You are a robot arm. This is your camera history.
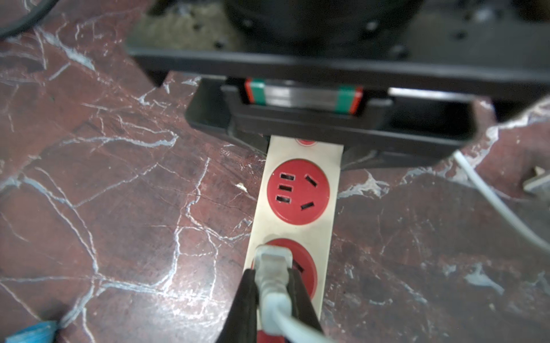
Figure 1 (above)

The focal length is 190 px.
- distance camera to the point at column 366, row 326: 130 mm
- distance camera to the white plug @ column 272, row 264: 91 mm
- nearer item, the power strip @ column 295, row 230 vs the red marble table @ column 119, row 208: the power strip
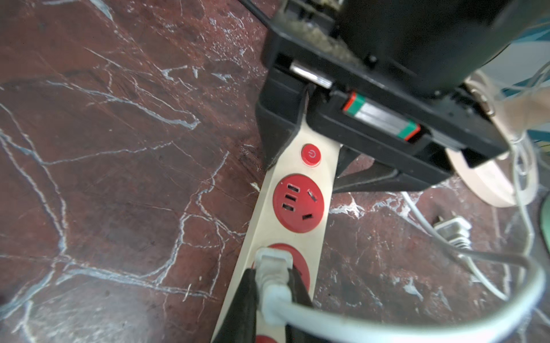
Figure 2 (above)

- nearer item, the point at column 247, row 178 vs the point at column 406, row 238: the point at column 247, row 178
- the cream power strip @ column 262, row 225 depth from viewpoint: 119 mm
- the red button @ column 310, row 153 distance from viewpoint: 139 mm
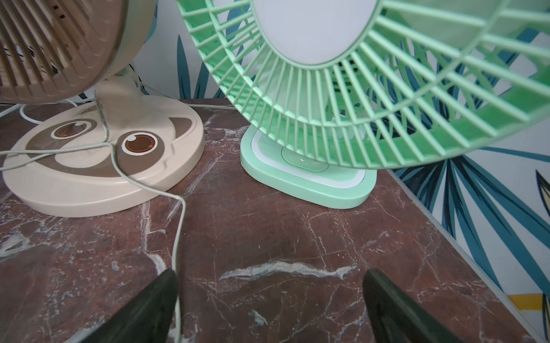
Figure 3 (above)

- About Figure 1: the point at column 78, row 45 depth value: 173 mm
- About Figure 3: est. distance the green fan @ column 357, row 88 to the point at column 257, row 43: 64 mm
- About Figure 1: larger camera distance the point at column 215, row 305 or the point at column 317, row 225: the point at column 215, row 305
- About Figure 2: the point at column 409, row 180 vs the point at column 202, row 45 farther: the point at column 202, row 45
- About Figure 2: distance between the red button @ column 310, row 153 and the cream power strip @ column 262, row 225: 58 mm
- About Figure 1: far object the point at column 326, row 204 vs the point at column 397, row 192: the point at column 397, row 192
